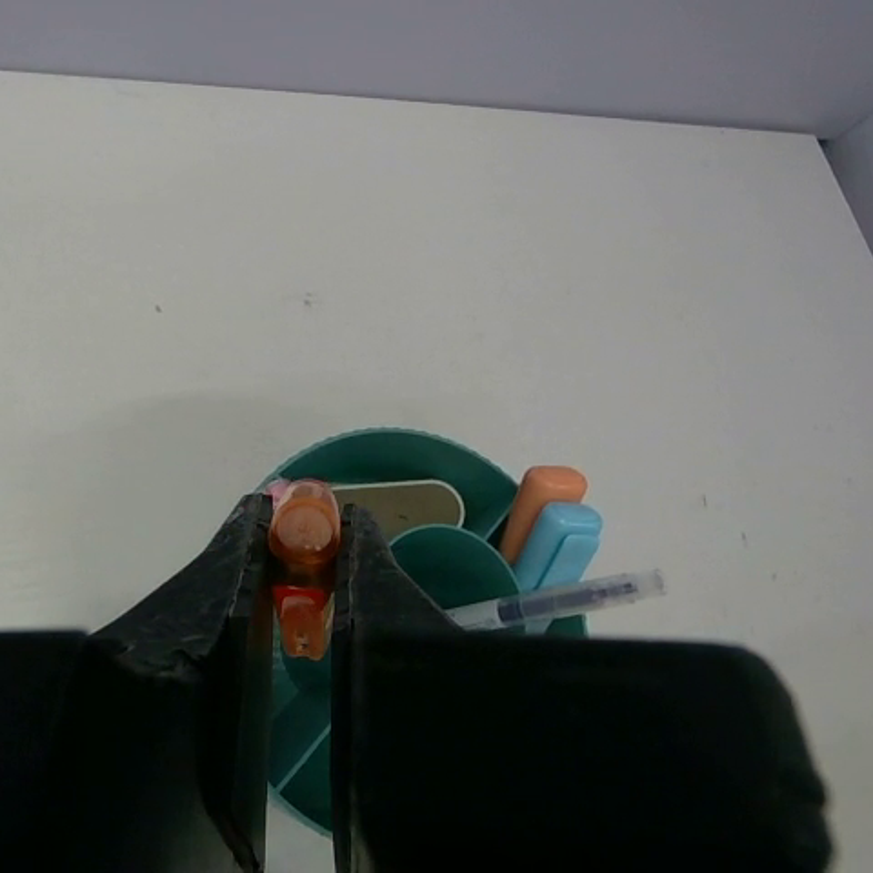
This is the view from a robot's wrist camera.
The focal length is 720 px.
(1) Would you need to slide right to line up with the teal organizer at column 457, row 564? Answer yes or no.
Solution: Yes
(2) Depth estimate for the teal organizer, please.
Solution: It's roughly 25.4 cm from the lens.
